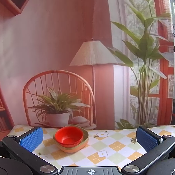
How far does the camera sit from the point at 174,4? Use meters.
1.058 meters
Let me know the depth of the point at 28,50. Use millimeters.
695 millimeters
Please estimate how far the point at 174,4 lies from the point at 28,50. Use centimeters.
139.4 centimeters
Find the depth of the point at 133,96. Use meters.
0.808 meters
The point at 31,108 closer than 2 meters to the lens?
yes
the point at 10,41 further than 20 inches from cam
yes
